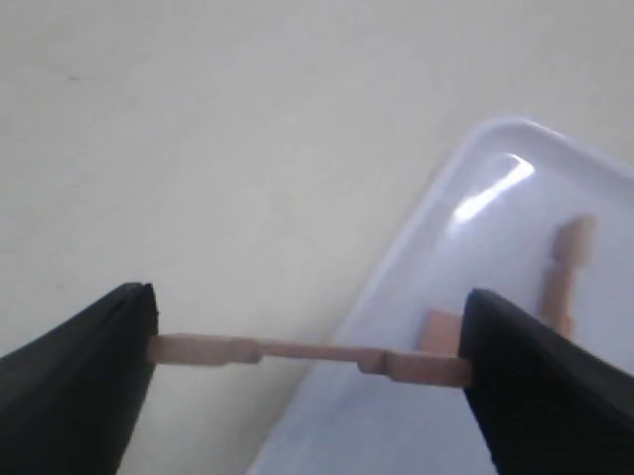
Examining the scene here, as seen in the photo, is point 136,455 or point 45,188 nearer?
point 136,455

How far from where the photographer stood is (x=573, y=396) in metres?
0.08

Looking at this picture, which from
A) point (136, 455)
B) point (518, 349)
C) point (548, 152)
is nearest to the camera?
point (518, 349)

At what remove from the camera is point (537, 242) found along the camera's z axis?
0.25 metres

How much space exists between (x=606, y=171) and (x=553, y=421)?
0.21 metres

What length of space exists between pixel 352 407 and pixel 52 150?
21.1cm

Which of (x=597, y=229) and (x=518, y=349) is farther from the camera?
(x=597, y=229)

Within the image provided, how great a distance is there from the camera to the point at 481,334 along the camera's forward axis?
11.0cm

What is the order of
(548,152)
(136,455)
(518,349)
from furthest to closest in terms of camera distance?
(548,152)
(136,455)
(518,349)

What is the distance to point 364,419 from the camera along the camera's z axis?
227 millimetres

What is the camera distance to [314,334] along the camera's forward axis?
0.24 metres

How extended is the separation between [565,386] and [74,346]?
8.1 centimetres

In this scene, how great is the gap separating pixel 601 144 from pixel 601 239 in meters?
0.05

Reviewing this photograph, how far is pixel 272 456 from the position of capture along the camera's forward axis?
221 millimetres

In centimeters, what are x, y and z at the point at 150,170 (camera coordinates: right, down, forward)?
(-9.1, -3.7, 26.6)

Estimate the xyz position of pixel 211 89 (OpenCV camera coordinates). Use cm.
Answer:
(-6.1, -8.5, 27.9)

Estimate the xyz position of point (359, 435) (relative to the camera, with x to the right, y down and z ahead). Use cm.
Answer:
(1.9, 8.9, 22.5)

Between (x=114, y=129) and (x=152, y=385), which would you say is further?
(x=114, y=129)

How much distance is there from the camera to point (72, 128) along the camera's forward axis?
276mm

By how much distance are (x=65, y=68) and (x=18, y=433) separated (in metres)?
0.28

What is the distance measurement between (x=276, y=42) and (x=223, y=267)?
0.14 meters

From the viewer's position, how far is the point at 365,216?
252 mm

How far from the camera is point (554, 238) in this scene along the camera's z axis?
24.6cm
